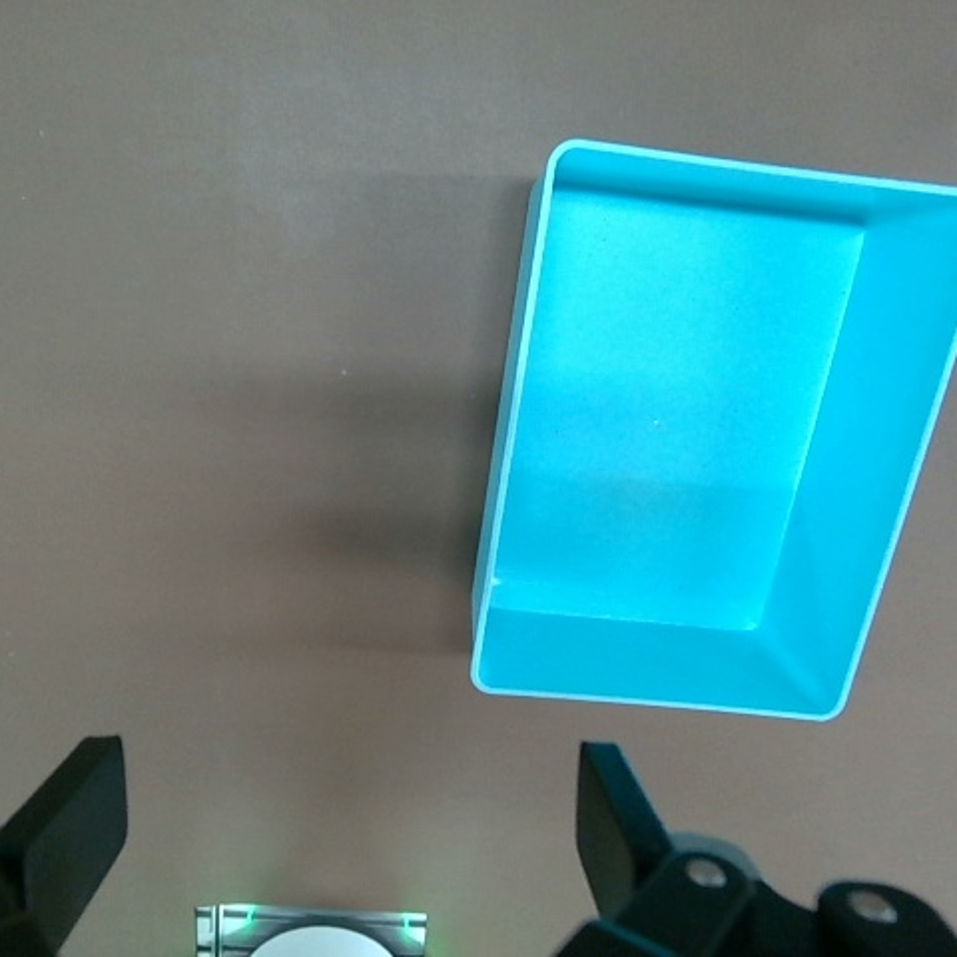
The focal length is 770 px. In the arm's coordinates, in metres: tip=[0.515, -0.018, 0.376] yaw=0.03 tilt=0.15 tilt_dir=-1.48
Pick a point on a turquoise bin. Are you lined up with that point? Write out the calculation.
Turquoise bin: pixel (509, 459)
Spot straight below the gripper: (382, 423)
Gap right in the image ≈ 0.074 m
Gap up in the image ≈ -0.004 m
Image right, in the arm's axes = (cos(yaw), sin(yaw)) = (cos(0.03), sin(0.03)) = (1.000, 0.030)
Image up, in the arm's axes = (-sin(yaw), cos(yaw)) = (-0.030, 1.000)
Move = gap right * image right + gap up * image up = 0.074 * (1.000, 0.030) + (-0.004) * (-0.030, 1.000) = (0.074, -0.002) m
Goal = tip + move = (0.515, -0.018) + (0.074, -0.002) = (0.589, -0.020) m
Length of the move = sqrt(0.074^2 + (-0.002)^2) = 0.074 m
Lined up (within 0.02 m)? 0.074 >= 0.02, so no
